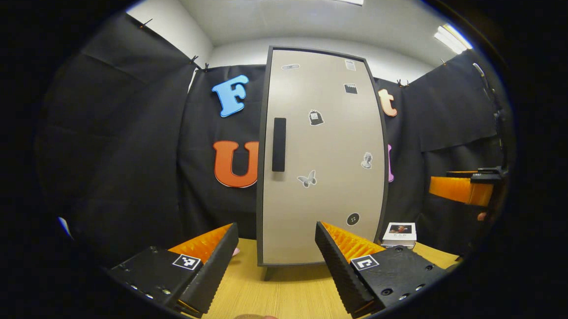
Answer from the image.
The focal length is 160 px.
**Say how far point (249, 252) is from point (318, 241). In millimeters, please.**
647 millimetres

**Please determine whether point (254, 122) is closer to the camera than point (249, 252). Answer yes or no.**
No

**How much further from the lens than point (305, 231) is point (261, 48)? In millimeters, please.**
966 millimetres

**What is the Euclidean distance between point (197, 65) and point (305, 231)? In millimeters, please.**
1294 millimetres

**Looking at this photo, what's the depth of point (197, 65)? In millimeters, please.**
821 millimetres

